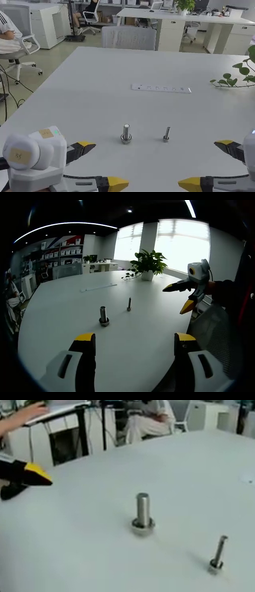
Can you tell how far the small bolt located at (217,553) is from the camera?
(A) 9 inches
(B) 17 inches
(A) 9 inches
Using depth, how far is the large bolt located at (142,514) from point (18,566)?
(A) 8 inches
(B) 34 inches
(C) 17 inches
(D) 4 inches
(A) 8 inches
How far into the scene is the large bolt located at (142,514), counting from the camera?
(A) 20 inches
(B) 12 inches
(B) 12 inches
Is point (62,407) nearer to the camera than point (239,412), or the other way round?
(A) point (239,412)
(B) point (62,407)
(B) point (62,407)
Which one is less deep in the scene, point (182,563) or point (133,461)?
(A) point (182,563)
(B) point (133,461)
(A) point (182,563)
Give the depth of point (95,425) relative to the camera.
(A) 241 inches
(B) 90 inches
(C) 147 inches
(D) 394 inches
(B) 90 inches
